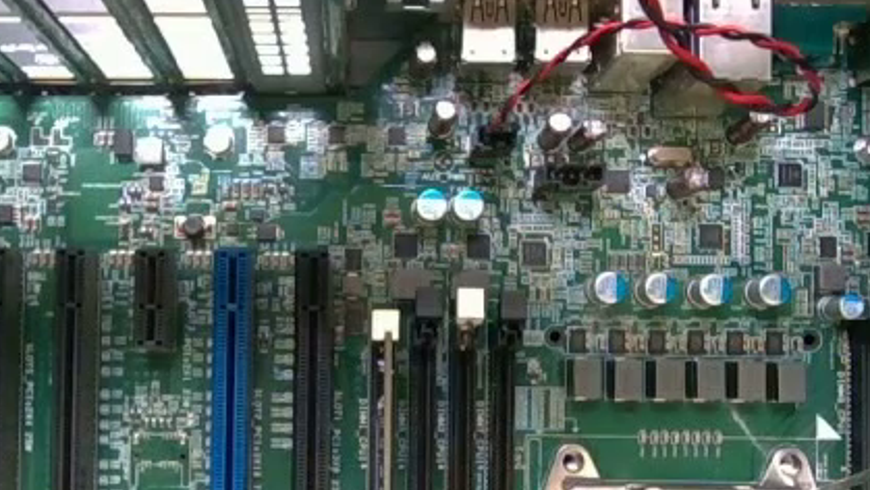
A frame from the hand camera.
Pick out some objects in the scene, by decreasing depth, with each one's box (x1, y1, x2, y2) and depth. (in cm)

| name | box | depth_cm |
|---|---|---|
| black RAM slot | [133, 247, 179, 353] | 20.5 |
| silver capacitor | [687, 272, 733, 309] | 20.4 |
| silver capacitor | [743, 272, 791, 311] | 20.4 |
| silver capacitor | [428, 100, 459, 139] | 20.3 |
| silver capacitor | [538, 112, 575, 152] | 20.3 |

